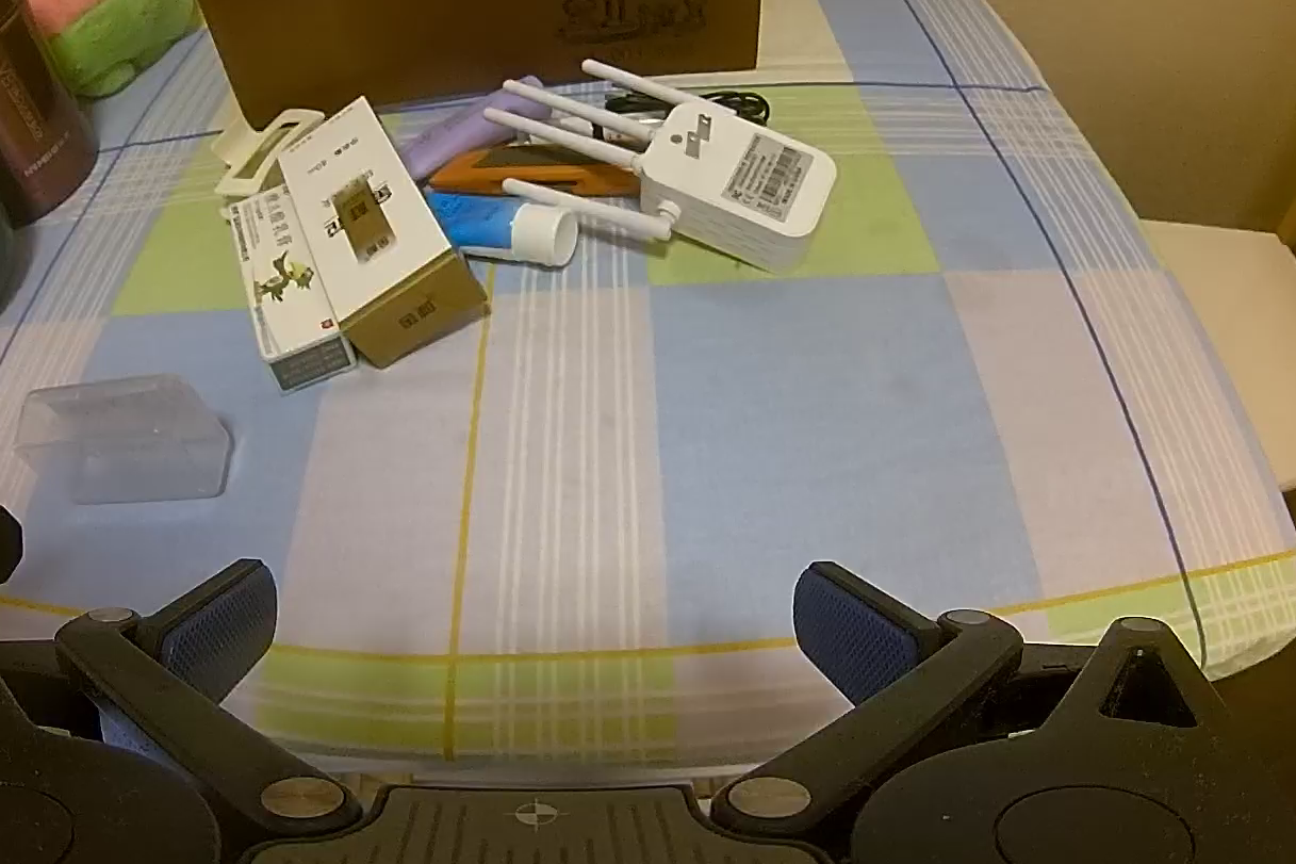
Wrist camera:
Estimate the distance from the camera to the blue tube at (506, 227).
Around 365 mm

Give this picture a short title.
Gripper facing a cluttered checked cloth

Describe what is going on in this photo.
A dark gripper with two open jaws faces a surface covered in a checked cloth of blue, green and pale pink. A white router with antennas, cartons, tubes and other small items are piled together near a large brown box. A clear plastic container sits apart on the left.

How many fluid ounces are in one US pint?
One US pint is 16 US fluid ounces.

I'd like to know the width of the white-and-gold carton at (378, 227).
Around 57 mm

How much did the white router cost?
I can't tell its price from the photo.

